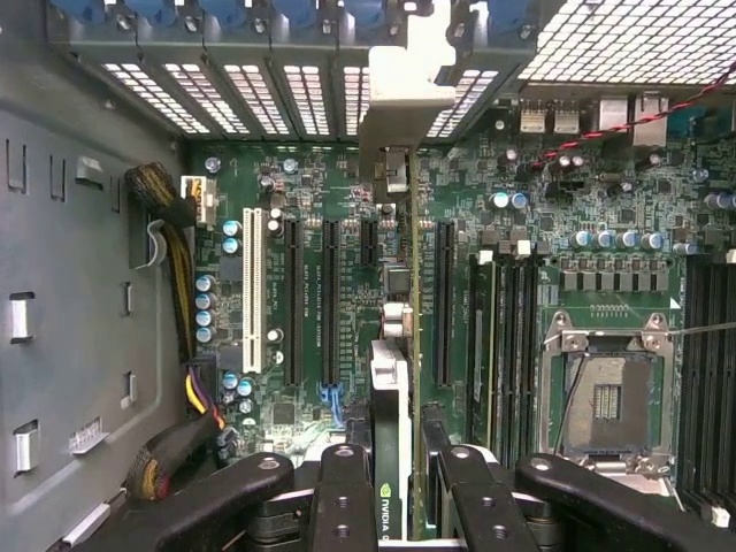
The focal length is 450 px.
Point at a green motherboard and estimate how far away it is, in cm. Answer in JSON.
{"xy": [539, 230], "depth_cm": 24.9}
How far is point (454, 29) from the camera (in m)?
0.139
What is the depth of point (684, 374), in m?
0.255
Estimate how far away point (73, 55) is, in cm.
14.2
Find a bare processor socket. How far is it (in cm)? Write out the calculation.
Position in the image: (604, 403)
Edge pixels: (541, 390), (672, 393)
Apparent size = √((672 - 541)² + (393 - 390)²) = 131 px
Physical size ≈ 7.7 cm
Distance from the camera = focal length × physical size / apparent size = 450 × 7.7 / 131 = 26.5 cm
